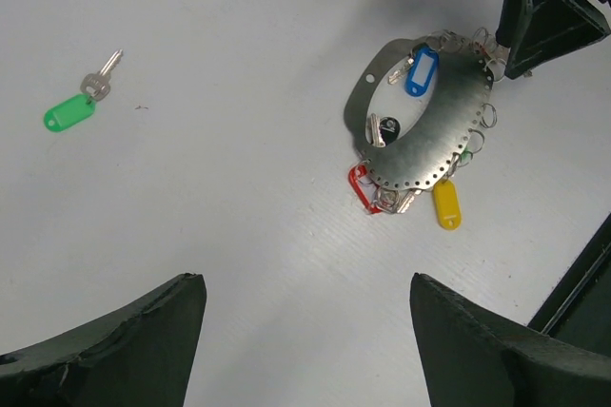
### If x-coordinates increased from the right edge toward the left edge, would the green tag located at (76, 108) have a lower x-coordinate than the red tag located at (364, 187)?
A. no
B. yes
A

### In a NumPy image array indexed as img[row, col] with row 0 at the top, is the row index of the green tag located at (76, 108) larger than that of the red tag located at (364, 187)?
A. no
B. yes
A

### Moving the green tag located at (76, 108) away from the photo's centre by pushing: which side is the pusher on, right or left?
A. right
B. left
A

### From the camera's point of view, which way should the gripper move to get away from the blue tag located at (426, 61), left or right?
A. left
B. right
A

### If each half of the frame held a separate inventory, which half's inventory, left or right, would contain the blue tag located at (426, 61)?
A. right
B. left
A

